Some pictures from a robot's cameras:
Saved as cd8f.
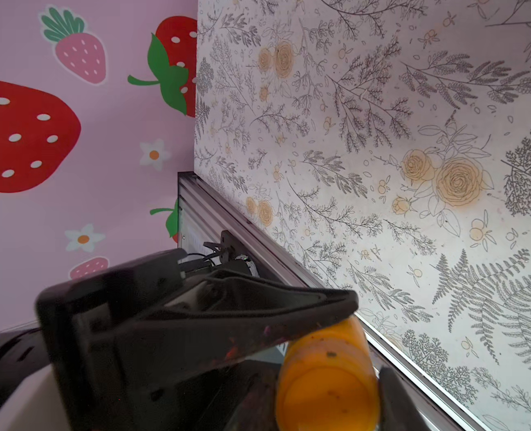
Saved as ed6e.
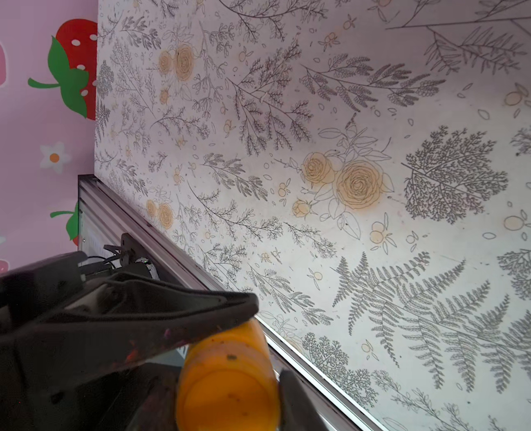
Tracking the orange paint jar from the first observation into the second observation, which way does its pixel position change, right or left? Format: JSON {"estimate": "left"}
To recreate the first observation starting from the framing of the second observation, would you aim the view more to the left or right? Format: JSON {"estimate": "left"}
